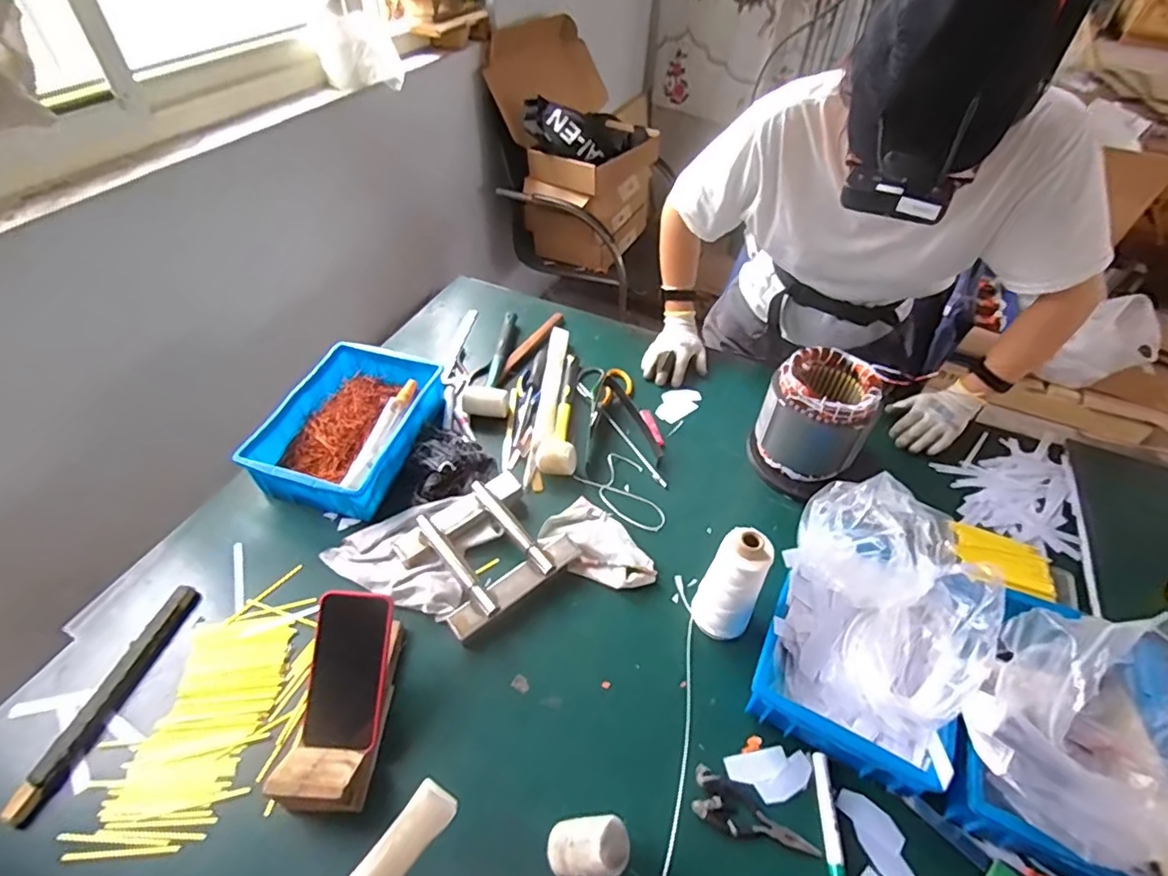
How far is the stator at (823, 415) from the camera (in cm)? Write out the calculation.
Edge pixels: (849, 354), (780, 491)
Physical size across the line of sight ≈ 23.9 cm
Size in pixels = sqrt((849 - 780)^2 + (491 - 354)^2) = 153 px
Focal length ≈ 570 px
Distance = focal length * physical size / size in pixels = 570 * 23.9 / 153 = 89.0 cm
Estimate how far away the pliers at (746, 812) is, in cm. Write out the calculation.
Edge pixels: (696, 782), (822, 854)
Physical size across the line of sight ≈ 15.3 cm
Size in pixels = sqrt((822 - 696)^2 + (854 - 782)^2) = 145 px
Distance = focal length * physical size / size in pixels = 570 * 15.3 / 145 = 60.1 cm
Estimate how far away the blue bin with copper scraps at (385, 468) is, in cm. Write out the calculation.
Edge pixels: (387, 349), (291, 502)
Physical size across the line of sight ≈ 28.6 cm
Size in pixels = sqrt((387 - 291)^2 + (502 - 349)^2) = 181 px
Distance = focal length * physical size / size in pixels = 570 * 28.6 / 181 = 90.1 cm
